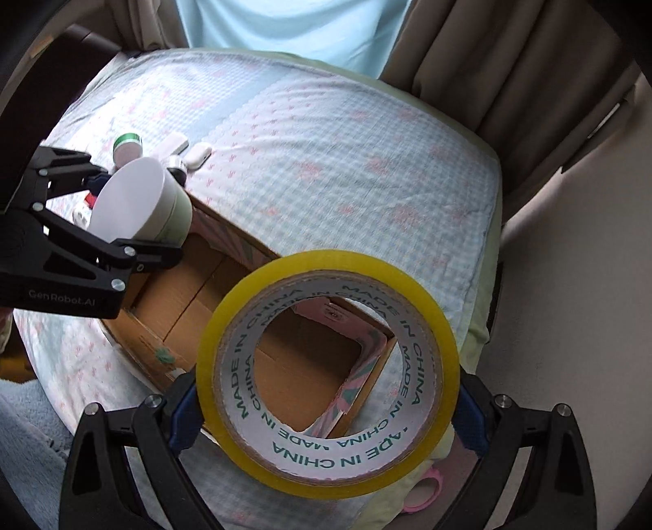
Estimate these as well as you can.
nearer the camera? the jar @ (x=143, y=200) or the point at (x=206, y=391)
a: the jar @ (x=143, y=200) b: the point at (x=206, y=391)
b
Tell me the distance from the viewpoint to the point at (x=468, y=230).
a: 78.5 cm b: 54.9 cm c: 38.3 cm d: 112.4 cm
c
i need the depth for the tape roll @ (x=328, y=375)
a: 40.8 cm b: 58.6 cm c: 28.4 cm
c
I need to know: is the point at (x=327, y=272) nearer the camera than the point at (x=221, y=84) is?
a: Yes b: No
a
